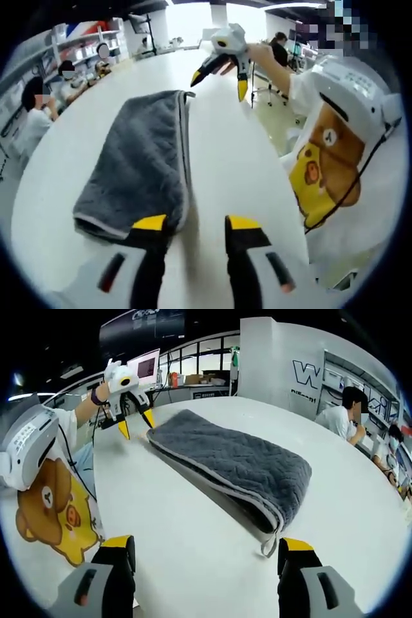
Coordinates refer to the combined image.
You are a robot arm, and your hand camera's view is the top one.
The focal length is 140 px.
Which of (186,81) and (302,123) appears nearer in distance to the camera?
(186,81)

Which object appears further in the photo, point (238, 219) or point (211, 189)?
point (211, 189)

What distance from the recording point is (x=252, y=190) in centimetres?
18.3

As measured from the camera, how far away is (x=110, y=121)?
334mm

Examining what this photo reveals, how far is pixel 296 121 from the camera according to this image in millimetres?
1619

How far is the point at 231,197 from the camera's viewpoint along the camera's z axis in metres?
0.180

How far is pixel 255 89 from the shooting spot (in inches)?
86.99

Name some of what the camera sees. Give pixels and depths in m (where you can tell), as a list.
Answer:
- white table (225, 168): 0.212 m
- bear-print shirt (322, 174)
- grey towel (138, 160): 0.182 m

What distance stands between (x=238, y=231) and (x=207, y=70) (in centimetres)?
34.5

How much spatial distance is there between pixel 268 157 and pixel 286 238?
0.140 meters

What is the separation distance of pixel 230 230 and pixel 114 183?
0.161 m

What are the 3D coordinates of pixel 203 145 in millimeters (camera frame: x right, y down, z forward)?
(2, -14, 245)

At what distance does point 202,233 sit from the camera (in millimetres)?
149

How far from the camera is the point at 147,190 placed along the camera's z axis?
15.7 cm

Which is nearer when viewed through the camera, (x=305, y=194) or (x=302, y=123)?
(x=305, y=194)

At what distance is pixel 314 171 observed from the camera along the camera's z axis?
0.684ft

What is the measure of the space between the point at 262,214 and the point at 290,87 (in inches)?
16.47

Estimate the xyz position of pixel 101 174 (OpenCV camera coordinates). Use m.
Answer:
(-0.156, 0.033, 0.167)
